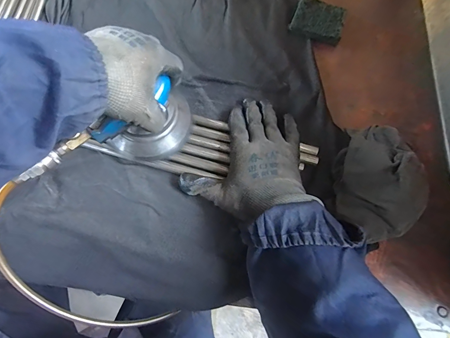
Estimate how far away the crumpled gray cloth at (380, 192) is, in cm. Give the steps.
Edge pixels: (378, 125), (378, 242)
True size: about 13.9 cm
Size in pixels = 242 - 125 = 117 px
Focal length: about 270 px
Distance = focal length * true size / size in pixels = 270 * 13.9 / 117 = 32.1 cm
